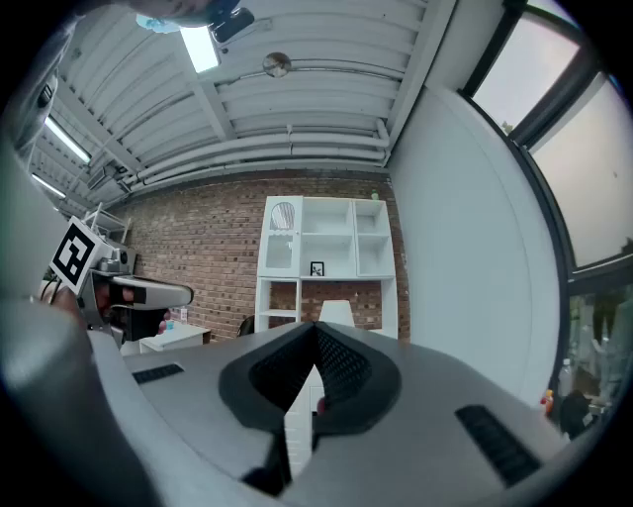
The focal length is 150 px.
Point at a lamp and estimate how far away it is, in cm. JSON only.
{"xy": [334, 312], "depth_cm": 77.4}
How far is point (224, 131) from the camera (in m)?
1.216
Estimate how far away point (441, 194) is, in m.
0.858
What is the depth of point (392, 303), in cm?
101.5
